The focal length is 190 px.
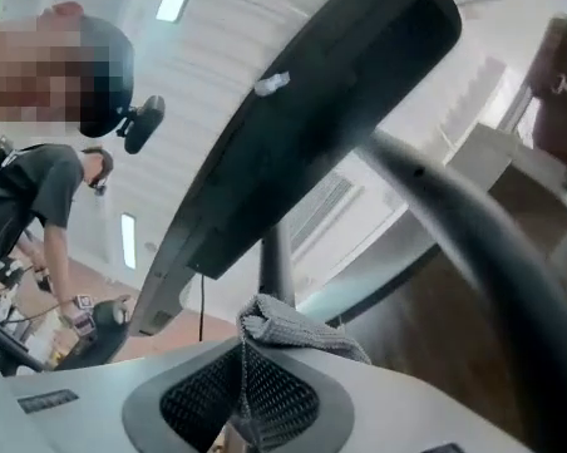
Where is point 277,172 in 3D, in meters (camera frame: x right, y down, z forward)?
(-0.004, -0.046, 0.161)

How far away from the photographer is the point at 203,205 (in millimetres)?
174

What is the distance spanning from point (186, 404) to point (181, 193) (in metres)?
2.89

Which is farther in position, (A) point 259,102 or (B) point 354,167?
(B) point 354,167

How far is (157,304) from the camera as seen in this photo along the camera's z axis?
286mm

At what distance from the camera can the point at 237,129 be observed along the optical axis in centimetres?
13.6

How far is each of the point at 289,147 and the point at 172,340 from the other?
13.999 feet

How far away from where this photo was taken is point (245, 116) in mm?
131

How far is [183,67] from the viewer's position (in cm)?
159.6

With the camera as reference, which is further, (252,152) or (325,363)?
(252,152)

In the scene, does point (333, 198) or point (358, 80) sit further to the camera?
point (333, 198)

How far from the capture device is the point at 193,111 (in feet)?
6.23

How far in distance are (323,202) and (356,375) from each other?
8.697 ft

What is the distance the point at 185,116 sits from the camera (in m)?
1.92

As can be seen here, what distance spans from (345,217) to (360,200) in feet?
1.07

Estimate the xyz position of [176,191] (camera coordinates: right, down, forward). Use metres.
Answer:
(-1.538, -0.537, 2.452)

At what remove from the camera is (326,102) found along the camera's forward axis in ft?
0.42

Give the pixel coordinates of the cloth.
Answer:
(289, 330)
